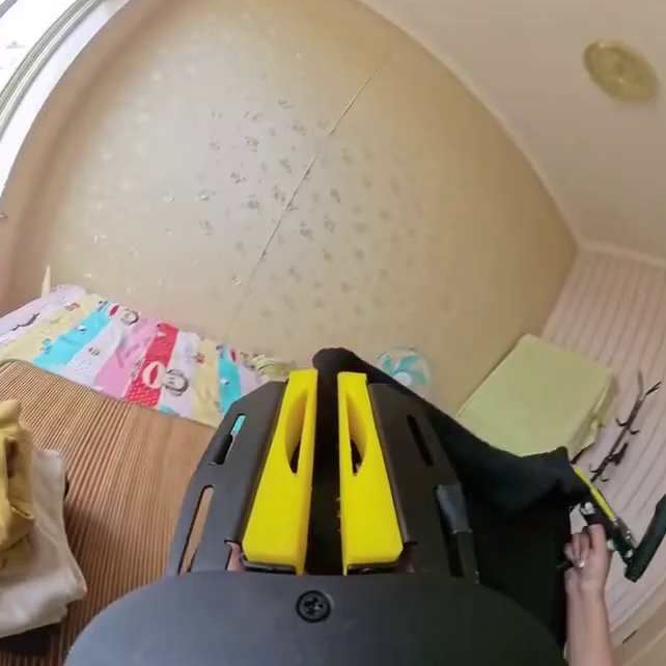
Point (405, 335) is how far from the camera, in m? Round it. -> 2.01
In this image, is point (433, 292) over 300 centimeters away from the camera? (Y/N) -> N
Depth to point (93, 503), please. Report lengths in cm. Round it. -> 38
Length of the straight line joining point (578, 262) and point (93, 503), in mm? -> 3908
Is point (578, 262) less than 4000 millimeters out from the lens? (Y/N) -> Y
